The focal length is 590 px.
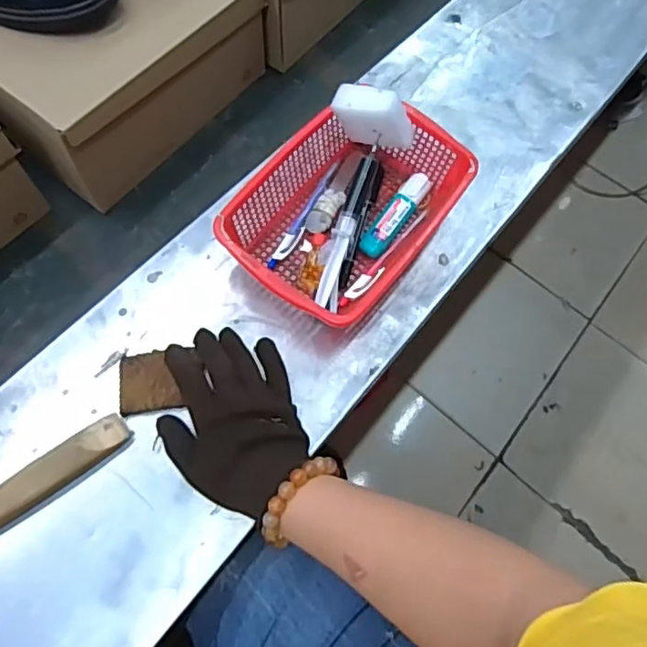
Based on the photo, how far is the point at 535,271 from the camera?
143.1 centimetres

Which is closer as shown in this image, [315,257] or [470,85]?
[315,257]

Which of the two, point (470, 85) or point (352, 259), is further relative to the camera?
point (470, 85)

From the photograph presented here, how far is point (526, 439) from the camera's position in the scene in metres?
1.295

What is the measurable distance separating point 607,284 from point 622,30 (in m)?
0.825

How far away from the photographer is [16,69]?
495mm

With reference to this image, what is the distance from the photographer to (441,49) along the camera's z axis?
65.8 cm

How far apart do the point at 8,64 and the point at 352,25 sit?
39.9 cm

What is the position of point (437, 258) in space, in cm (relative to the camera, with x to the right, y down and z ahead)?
(11.2, -6.6, 57.0)

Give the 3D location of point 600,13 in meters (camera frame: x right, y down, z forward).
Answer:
(0.367, -0.410, 0.713)

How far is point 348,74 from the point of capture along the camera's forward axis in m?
0.658

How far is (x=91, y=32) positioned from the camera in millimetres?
521

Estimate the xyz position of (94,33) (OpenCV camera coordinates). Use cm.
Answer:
(-21.3, -27.0, 52.1)

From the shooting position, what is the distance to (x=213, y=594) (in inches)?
20.51

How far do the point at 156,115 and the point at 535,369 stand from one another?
106.9 cm

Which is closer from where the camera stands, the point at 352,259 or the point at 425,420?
the point at 352,259

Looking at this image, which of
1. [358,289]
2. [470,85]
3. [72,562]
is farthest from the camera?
[470,85]

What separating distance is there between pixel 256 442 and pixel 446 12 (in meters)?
0.551

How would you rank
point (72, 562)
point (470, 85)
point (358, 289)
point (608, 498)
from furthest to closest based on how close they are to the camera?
point (608, 498), point (470, 85), point (358, 289), point (72, 562)

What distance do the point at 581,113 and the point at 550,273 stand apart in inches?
33.13

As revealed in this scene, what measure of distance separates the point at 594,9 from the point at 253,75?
46.6 cm

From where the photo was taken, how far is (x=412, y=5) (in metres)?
0.713

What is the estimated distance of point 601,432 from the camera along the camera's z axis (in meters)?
1.302
